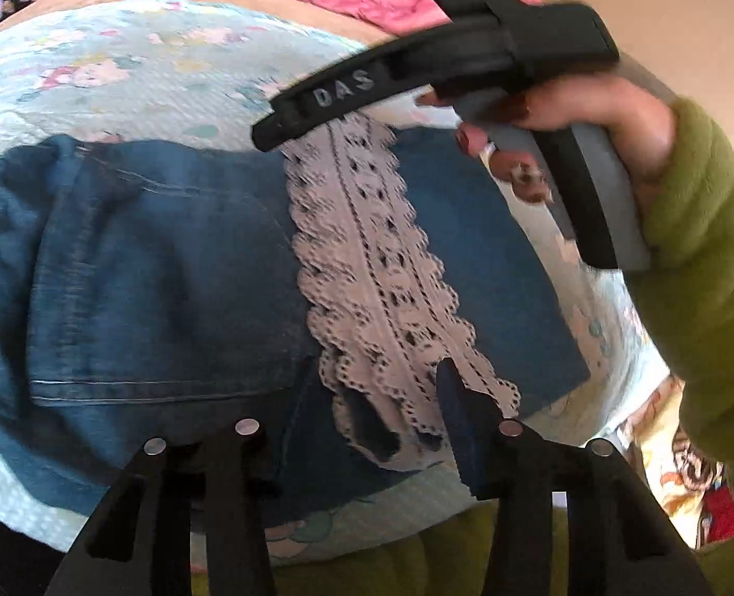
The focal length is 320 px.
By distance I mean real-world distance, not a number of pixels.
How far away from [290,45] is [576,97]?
0.38 m

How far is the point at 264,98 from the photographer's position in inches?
8.59

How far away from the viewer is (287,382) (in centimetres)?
10.9

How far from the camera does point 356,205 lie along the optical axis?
165 millimetres

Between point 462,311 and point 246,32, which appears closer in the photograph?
point 462,311

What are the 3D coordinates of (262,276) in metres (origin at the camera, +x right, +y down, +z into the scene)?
(-0.042, -0.008, 0.125)

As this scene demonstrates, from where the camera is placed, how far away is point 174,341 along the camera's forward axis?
9.0cm

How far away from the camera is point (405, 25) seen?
59.0 centimetres

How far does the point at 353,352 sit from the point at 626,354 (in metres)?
0.33

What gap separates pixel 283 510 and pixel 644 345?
0.47 metres

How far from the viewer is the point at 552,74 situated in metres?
0.07

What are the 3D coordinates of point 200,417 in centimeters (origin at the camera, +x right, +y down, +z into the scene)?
(-5.2, 3.7, 8.5)

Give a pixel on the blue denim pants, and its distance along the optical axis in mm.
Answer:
(164, 277), 98 mm

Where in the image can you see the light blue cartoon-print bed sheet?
[138, 74]

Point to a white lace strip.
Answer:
[377,287]

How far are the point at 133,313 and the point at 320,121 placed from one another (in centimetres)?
9.1

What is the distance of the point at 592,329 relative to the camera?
244mm

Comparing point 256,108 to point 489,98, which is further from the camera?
point 256,108

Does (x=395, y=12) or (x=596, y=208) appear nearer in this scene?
(x=596, y=208)

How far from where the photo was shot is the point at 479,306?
0.17m
